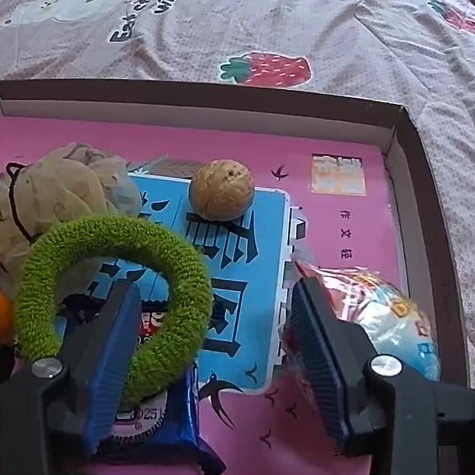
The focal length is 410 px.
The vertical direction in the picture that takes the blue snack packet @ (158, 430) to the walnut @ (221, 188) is up.
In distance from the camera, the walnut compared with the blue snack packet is farther.
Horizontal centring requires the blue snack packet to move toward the right.
